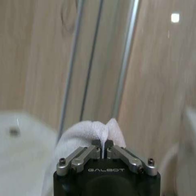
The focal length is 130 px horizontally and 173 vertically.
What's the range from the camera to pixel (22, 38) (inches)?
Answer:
Approx. 40.5in.
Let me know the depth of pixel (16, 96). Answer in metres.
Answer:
Approx. 1.055m.
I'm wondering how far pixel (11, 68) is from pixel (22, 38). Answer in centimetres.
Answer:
Approx. 20.0cm.
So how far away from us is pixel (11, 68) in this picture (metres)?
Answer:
Approx. 0.993m.
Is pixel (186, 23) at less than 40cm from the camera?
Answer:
No.
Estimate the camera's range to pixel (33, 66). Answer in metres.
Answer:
Approx. 1.019m.
